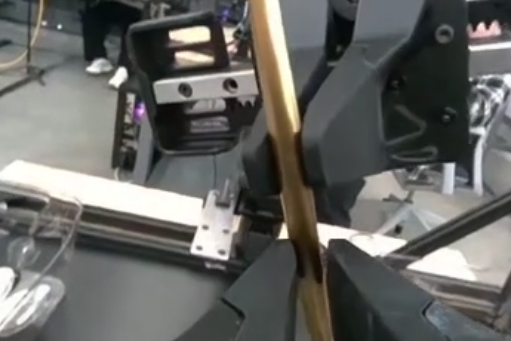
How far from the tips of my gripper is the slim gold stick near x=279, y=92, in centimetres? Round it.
About 4 cm.
